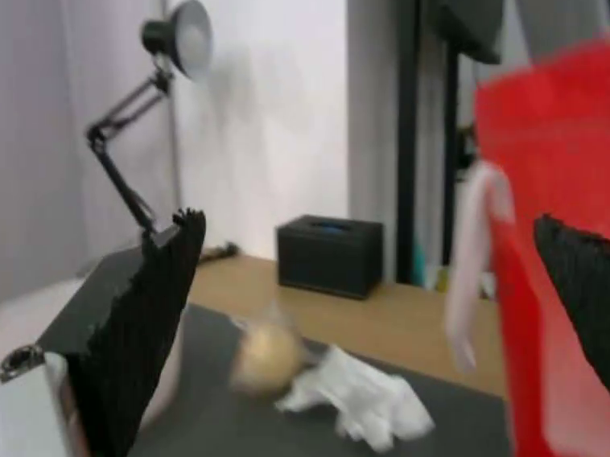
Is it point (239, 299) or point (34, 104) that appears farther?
point (34, 104)

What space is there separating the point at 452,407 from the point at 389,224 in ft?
2.015

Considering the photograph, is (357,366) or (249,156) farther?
(249,156)

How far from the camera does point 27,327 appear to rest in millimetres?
515

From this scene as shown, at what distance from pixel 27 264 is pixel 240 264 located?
0.679 meters

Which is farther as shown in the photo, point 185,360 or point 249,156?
point 249,156

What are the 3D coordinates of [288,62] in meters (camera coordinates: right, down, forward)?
(-0.037, -0.288, 0.914)

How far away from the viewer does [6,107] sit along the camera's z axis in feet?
3.757

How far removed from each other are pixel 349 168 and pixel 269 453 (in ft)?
1.804

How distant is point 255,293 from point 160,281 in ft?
2.411

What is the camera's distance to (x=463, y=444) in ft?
1.345

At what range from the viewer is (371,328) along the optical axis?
655mm

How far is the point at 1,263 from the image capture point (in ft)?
3.736

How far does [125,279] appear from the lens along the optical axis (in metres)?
0.090

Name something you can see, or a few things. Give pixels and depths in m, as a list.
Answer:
- tissue (359, 398): 0.453 m
- red bag wall (592, 202): 0.154 m

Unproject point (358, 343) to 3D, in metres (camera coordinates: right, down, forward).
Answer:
(0.085, 0.135, 0.613)

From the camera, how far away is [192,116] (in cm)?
112.2

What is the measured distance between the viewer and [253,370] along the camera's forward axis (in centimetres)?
49.5
